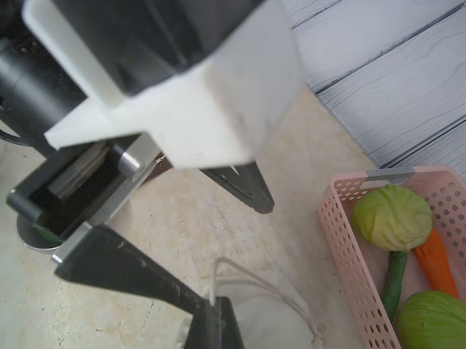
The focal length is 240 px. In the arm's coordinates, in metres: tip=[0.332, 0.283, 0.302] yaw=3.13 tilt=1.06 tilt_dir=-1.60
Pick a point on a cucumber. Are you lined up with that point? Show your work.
Cucumber: at (390, 294)
Spot straight below the gripper: (202, 332)
Error right in the picture ≈ 0.256 m
Error up in the picture ≈ 0.042 m
Picture right, in the arm's axes = (cos(yaw), sin(yaw)) = (cos(3.13), sin(3.13)) = (-1.000, 0.012)
Picture up, in the arm's axes = (-sin(yaw), cos(yaw)) = (-0.012, -1.000)
Move = error right * picture right + error up * picture up = 0.256 * (-1.000, 0.012) + 0.042 * (-0.012, -1.000) = (-0.257, -0.039) m
Target = tip + move = (0.332, 0.283) + (-0.257, -0.039) = (0.075, 0.244) m
Distance to move = sqrt((-0.257)^2 + (-0.039)^2) = 0.260 m
Lined up (within 0.02 m)? 0.260 >= 0.02, so no
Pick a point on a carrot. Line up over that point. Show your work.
Carrot: at (431, 256)
Spot straight below the gripper: (202, 332)
Error right in the picture ≈ 0.334 m
Error up in the picture ≈ 0.091 m
Picture right, in the arm's axes = (cos(yaw), sin(yaw)) = (cos(3.13), sin(3.13)) = (-1.000, 0.012)
Picture up, in the arm's axes = (-sin(yaw), cos(yaw)) = (-0.012, -1.000)
Move = error right * picture right + error up * picture up = 0.334 * (-1.000, 0.012) + 0.091 * (-0.012, -1.000) = (-0.335, -0.087) m
Target = tip + move = (0.332, 0.283) + (-0.335, -0.087) = (-0.003, 0.196) m
Distance to move = sqrt((-0.335)^2 + (-0.087)^2) = 0.346 m
Already lined up (within 0.02 m)? 0.346 >= 0.02, so no
